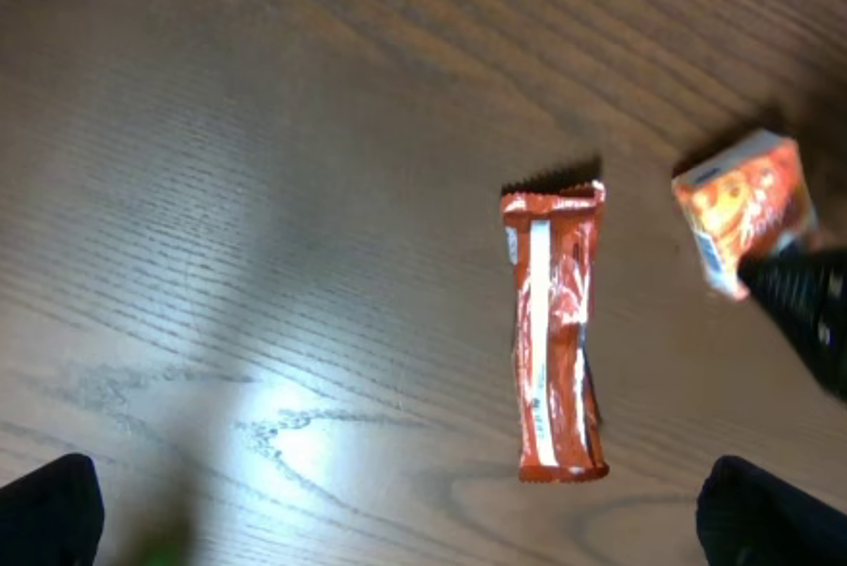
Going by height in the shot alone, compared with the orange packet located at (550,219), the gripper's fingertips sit lower.
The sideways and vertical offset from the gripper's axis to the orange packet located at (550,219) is 7.7 centimetres to the right and 4.4 centimetres down.
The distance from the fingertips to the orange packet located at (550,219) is 24.1 centimetres.
